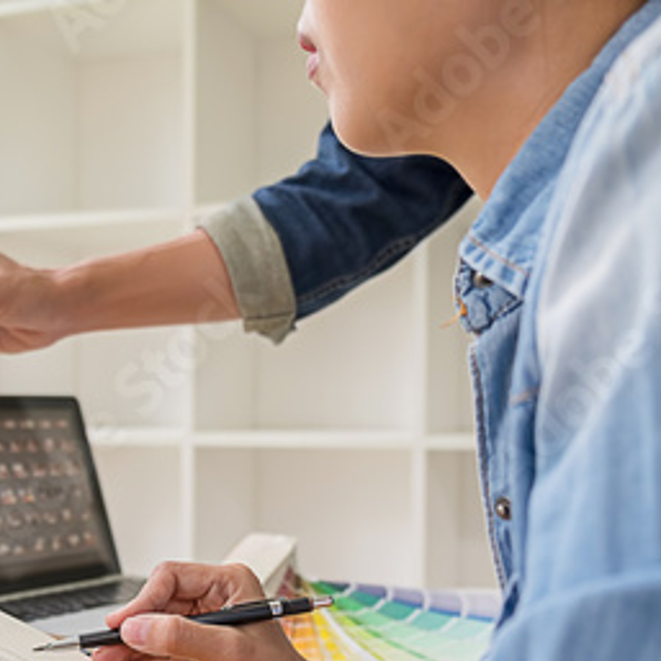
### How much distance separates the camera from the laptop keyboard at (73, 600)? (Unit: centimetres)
About 115.6 centimetres.

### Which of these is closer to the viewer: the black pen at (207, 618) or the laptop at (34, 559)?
The black pen is the nearer one.

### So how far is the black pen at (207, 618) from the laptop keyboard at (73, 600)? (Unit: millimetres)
It comes to 384 millimetres.

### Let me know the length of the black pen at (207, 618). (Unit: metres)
I'd guess 0.138 metres.

